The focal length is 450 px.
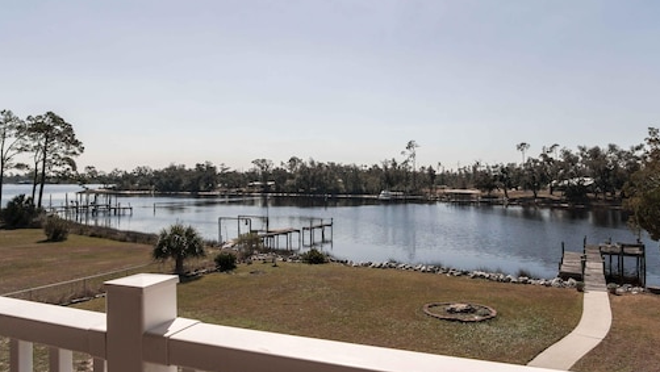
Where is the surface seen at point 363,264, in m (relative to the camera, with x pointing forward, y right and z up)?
(24.34, 1.83, -4.27)

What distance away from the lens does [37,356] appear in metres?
7.61

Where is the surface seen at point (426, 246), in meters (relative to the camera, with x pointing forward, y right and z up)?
(34.22, 7.40, -4.64)

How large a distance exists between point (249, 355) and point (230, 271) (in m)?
20.0

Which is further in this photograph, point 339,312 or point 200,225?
point 200,225

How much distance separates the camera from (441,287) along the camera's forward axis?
56.3 ft

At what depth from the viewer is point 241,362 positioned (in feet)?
3.34

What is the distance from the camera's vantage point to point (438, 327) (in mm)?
11871

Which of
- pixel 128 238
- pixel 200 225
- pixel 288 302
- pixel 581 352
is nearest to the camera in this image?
pixel 581 352

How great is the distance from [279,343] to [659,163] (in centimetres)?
1974

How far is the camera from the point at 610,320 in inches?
487

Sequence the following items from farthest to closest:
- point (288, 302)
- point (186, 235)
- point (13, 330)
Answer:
point (186, 235), point (288, 302), point (13, 330)

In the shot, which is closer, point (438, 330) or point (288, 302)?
point (438, 330)

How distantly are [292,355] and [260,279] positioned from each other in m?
18.1

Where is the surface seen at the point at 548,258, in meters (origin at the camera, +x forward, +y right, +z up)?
(27.46, 13.61, -4.50)

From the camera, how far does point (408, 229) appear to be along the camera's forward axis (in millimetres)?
44600

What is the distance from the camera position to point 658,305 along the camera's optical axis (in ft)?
46.8

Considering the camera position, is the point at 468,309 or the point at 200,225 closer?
the point at 468,309

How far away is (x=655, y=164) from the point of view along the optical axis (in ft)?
54.1

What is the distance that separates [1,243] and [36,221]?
370 inches

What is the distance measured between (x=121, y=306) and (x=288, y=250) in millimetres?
32926

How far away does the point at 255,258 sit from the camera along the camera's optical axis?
24.1 metres

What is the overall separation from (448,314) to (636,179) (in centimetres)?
1025
